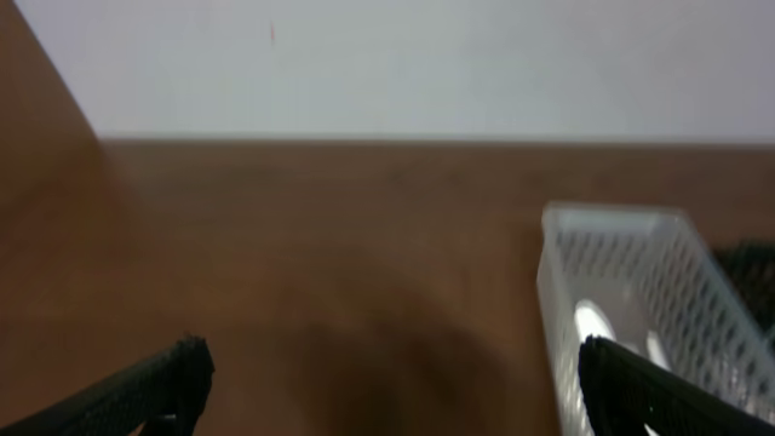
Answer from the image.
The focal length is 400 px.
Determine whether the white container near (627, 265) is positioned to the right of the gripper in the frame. Yep
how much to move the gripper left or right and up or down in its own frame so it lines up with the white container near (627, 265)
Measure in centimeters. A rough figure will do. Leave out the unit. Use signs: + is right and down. (24, 15)
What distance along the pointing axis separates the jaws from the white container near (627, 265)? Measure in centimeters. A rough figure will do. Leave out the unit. 27
